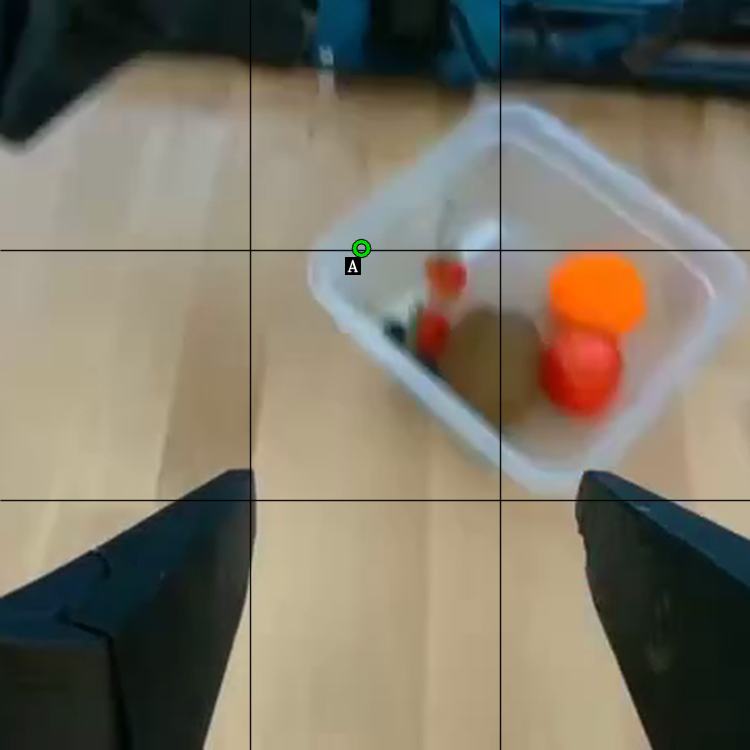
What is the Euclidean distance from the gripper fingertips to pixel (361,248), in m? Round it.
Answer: Approximately 0.25 m
